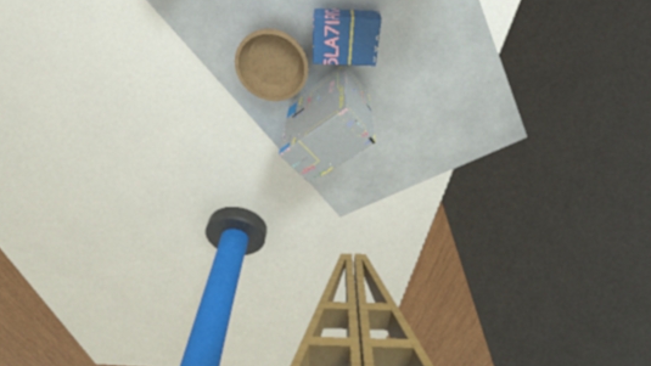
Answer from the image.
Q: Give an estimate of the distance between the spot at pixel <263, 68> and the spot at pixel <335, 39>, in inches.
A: 3
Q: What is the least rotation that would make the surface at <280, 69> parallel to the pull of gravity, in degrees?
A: 90
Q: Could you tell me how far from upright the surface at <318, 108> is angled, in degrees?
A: 0
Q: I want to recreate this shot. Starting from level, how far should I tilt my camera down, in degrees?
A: 49
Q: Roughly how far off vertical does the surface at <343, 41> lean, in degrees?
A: 90
